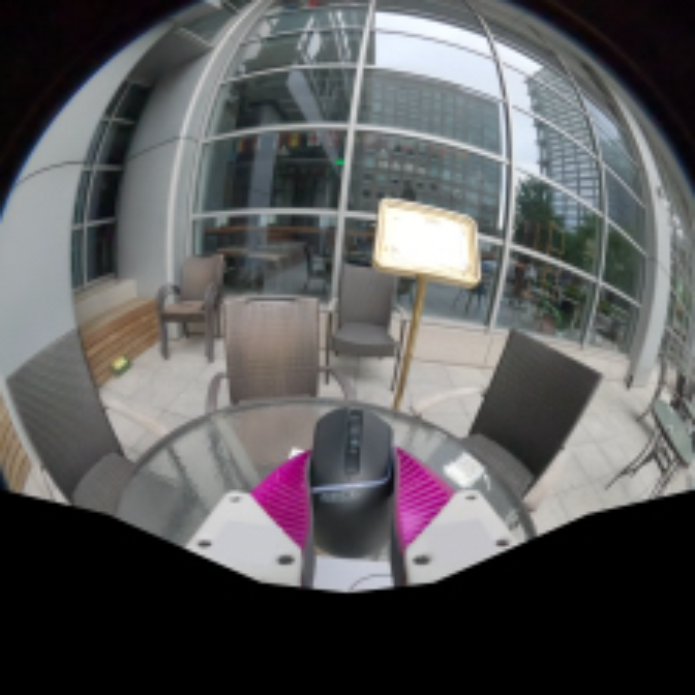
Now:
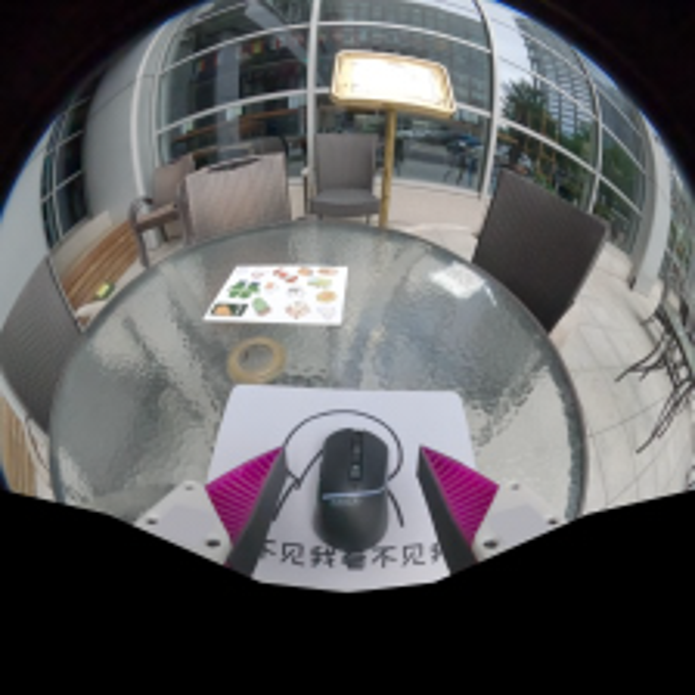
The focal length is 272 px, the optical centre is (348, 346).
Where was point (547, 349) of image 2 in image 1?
[522, 515]
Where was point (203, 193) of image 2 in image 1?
[240, 325]
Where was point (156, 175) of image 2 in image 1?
[187, 264]
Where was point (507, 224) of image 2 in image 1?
[511, 384]
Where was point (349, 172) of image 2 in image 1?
[369, 308]
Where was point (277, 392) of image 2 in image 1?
[340, 561]
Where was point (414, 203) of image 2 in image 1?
[425, 339]
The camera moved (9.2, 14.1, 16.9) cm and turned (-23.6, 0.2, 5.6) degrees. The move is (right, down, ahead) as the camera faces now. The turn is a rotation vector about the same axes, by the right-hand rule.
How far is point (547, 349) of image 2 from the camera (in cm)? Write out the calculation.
Match in image 1: (522, 515)
Lens distortion: too large to triangulate
Depth: about 34.4 cm
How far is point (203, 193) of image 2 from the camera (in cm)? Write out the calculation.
Match in image 1: (240, 325)
Lens distortion: too large to triangulate
Depth: about 95.7 cm
